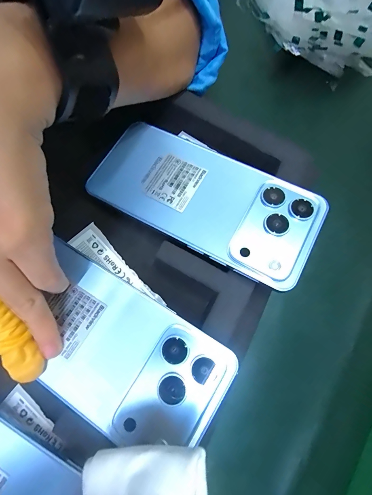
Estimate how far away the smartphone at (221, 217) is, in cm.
19.4
